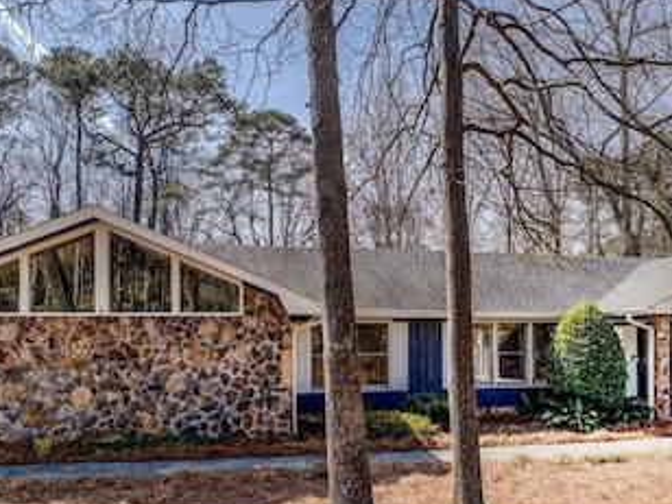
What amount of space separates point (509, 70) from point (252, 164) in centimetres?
1835

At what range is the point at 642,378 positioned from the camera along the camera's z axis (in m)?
13.4

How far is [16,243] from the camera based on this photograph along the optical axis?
10138 mm

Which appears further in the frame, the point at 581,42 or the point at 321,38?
the point at 321,38

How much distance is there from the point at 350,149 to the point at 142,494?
445 centimetres

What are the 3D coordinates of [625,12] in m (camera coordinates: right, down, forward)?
(2.05, -1.68, 4.50)

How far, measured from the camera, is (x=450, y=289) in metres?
5.72

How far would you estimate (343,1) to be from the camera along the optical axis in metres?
5.55

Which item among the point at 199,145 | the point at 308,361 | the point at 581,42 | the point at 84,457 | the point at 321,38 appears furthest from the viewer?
the point at 199,145

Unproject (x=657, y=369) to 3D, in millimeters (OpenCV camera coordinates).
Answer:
(6313, 2305, 11937)

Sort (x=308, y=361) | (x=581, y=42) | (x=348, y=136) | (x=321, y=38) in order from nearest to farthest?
(x=581, y=42) < (x=321, y=38) < (x=348, y=136) < (x=308, y=361)

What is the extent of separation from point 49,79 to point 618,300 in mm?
17958

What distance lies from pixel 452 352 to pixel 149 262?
6448 millimetres

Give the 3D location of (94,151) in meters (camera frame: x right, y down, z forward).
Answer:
(-8.04, -3.32, 23.52)

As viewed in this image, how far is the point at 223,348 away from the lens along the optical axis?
10.8 m

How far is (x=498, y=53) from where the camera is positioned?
598 cm

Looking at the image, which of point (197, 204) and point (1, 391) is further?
point (197, 204)

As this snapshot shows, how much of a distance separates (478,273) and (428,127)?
9205 millimetres

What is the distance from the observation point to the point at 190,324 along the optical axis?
10.7 meters

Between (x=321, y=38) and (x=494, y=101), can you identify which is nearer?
(x=321, y=38)

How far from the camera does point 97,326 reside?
1056 cm

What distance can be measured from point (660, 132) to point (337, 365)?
311 cm

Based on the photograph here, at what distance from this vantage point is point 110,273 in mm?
10622
